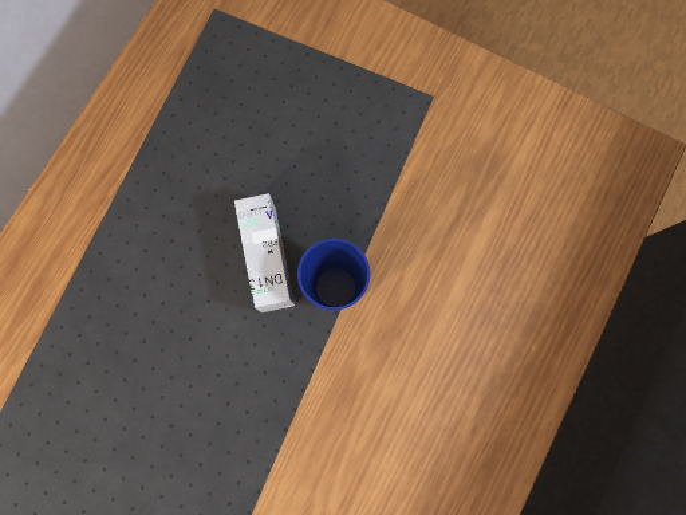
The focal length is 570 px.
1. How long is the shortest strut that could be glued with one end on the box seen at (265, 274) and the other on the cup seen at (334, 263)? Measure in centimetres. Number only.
1.9
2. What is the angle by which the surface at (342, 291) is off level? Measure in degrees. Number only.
0
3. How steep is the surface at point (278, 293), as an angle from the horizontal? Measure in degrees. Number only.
0
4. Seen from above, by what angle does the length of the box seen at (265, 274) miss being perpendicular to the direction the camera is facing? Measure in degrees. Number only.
78
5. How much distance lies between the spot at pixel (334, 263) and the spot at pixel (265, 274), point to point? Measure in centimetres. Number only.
8.5
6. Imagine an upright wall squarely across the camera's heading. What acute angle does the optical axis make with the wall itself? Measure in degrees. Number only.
11
